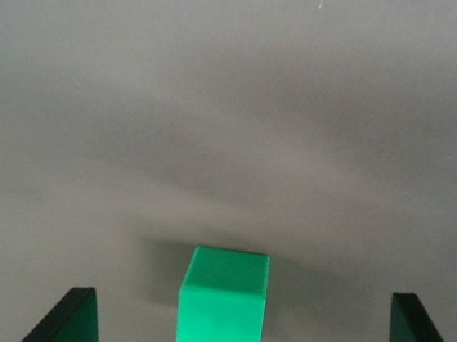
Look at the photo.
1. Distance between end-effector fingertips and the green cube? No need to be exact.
~0.02 m.
